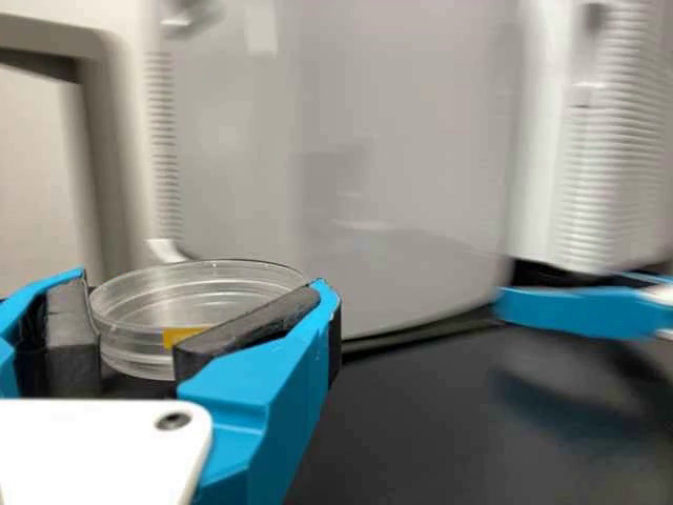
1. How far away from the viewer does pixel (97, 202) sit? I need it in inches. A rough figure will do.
13 inches.
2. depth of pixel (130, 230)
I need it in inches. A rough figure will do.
14 inches.
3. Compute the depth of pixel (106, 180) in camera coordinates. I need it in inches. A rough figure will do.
13 inches.
